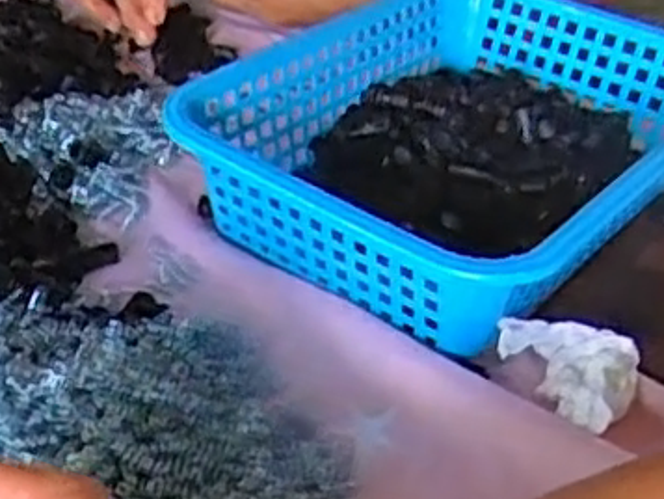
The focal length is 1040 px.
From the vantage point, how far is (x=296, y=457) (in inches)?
17.14

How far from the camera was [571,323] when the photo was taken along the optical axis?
49.5 cm

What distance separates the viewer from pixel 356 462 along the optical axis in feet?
1.466

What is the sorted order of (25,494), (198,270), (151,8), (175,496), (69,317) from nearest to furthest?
(25,494) < (175,496) < (69,317) < (198,270) < (151,8)

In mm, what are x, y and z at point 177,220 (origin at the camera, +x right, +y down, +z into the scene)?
(-86, -16, 578)

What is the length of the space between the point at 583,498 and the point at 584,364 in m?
0.168

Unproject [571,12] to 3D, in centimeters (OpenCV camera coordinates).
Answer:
(15.4, -15.3, 68.6)

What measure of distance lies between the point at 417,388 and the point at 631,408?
0.310ft

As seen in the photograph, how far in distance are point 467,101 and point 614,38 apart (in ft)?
0.378

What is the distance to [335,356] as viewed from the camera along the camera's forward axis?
493 millimetres

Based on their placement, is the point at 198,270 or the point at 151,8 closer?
the point at 198,270

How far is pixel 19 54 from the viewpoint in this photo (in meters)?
0.658

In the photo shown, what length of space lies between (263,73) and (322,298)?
0.470 ft

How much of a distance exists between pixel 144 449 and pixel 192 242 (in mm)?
173

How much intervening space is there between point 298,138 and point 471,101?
104mm

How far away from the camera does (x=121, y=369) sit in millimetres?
438

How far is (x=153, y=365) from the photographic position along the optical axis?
0.451 meters

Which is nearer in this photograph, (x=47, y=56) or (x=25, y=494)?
(x=25, y=494)

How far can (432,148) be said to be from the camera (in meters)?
0.601

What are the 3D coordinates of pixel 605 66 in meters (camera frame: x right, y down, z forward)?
(0.171, -0.115, 0.670)

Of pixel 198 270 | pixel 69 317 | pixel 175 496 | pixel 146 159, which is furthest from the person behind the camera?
pixel 146 159

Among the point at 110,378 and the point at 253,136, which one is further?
the point at 253,136

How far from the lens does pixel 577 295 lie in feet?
1.804
